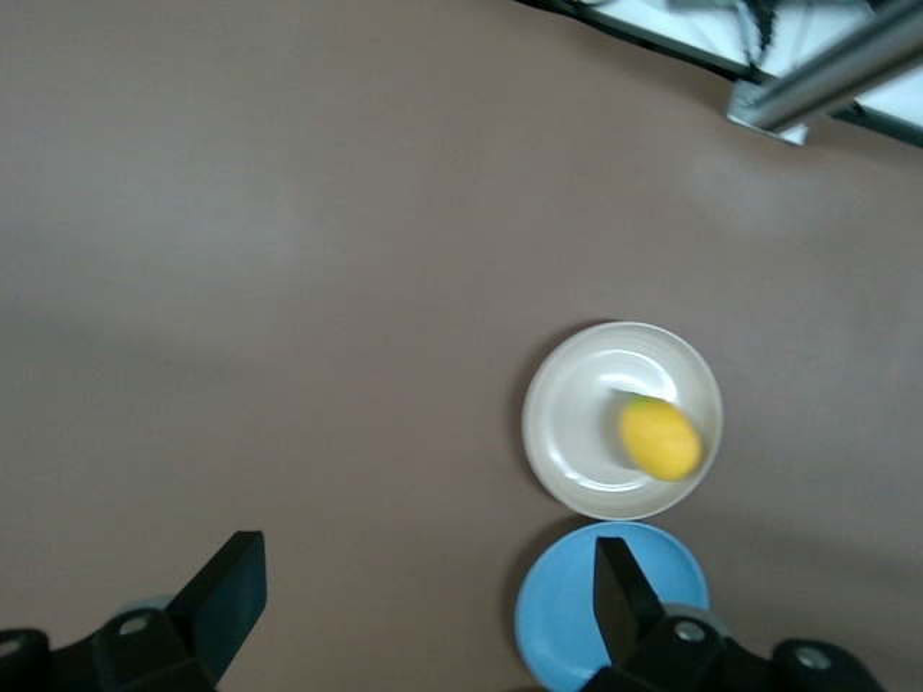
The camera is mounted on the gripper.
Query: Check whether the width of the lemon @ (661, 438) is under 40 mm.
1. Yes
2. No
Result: 2.
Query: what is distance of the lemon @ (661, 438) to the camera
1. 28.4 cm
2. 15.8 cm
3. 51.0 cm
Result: 3.
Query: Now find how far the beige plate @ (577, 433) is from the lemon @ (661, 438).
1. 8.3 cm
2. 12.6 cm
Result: 1.
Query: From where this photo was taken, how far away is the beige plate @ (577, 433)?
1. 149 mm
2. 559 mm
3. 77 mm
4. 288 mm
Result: 2.
